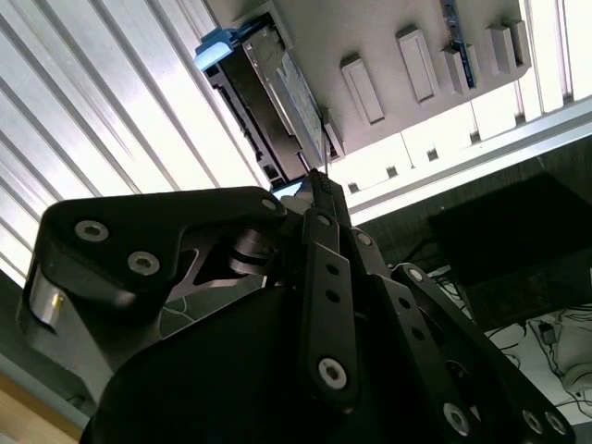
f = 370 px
Operator: What is the range offset of point (455, 265) behind point (362, 151)?
Robot: 29.8 inches
Operator: Point (583, 221) is how far from the disk at (278, 103)?
Robot: 43.8 inches
Operator: Point (362, 151) from point (79, 111), distance?
Robot: 10.2 inches
Operator: Estimate the distance from the camera to point (79, 111).
Robot: 12.8 inches
Operator: Does the gap between the lens and point (338, 356) exceed 5.5 inches? Reply YES or NO.
Robot: NO
Operator: Work out how far the disk at (278, 103) is from the camera's viewpoint.
Robot: 6.8 inches
